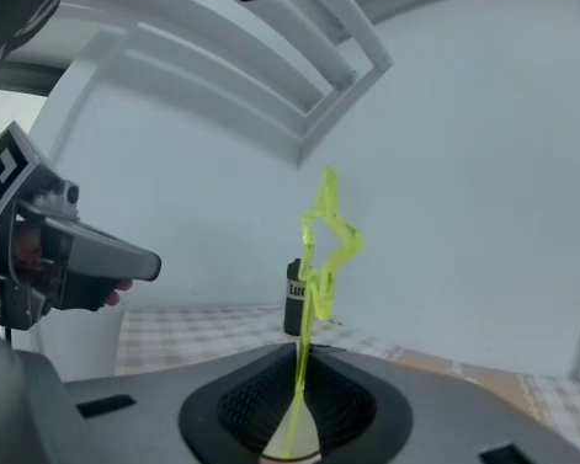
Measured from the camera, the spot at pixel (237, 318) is 0.539 metres away.
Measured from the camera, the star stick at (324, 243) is 0.723 metres away.
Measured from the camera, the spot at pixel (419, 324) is 0.401 metres away.
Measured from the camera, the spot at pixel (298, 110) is 0.989 metres away.
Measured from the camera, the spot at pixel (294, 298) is 0.473 metres away.
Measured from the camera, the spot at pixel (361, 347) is 0.402 metres away.
